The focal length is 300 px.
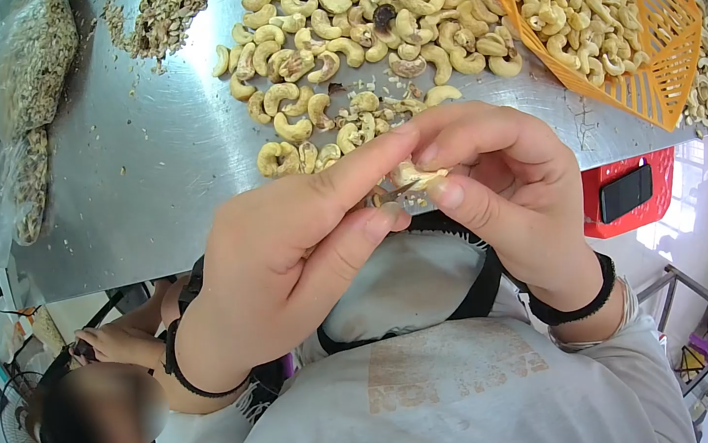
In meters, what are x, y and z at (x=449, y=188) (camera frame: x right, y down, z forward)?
(0.036, -0.013, 0.109)

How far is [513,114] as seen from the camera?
9.7 centimetres

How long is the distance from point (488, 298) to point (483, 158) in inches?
7.16

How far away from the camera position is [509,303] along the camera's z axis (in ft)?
0.891

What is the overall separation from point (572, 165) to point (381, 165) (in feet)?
0.278

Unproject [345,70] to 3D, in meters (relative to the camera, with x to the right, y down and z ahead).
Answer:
(-0.008, -0.105, 0.194)

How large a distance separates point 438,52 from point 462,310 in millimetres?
215

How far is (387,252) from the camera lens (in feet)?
1.049

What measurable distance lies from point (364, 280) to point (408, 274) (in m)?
0.043

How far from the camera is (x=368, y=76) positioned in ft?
0.635

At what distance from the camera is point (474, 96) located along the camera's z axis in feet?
0.629

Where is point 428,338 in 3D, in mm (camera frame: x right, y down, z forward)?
(52, 86, 204)

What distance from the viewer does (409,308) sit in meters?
0.259

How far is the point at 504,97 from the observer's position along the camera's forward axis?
7.48 inches

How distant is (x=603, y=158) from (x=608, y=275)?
0.373 ft

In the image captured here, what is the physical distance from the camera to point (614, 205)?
408 millimetres

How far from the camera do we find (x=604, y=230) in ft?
1.447
